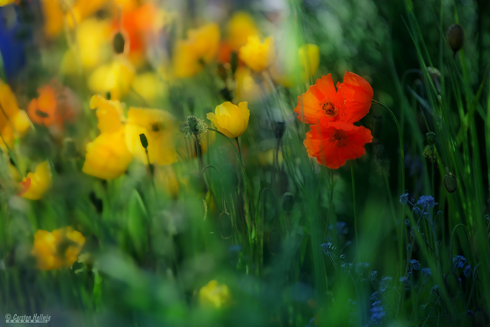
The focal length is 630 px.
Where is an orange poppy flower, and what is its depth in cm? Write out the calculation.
Location: (335, 100)
Edges: (294, 109), (373, 93)
Apparent size = √((373 - 294)² + (109 - 93)²) = 81 px
Real size ≈ 6.3 cm
Depth = focal length × real size / apparent size = 630 × 6.3 / 81 = 49.0 cm
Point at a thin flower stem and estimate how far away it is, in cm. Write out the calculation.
Location: (403, 175)
Edges: (386, 106), (401, 271)
Apparent size = √((401 - 386)² + (271 - 106)²) = 166 px
Real size ≈ 12.4 cm
Depth = focal length × real size / apparent size = 630 × 12.4 / 166 = 47.1 cm
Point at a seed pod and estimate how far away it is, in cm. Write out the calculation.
Location: (455, 37)
Edges: (455, 24), (455, 54)
Apparent size = 54 - 24 = 30 px
Real size ≈ 2.3 cm
Depth = focal length × real size / apparent size = 630 × 2.3 / 30 = 48.3 cm
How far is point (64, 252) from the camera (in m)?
0.54
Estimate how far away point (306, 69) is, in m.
0.56
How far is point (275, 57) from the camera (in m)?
0.62
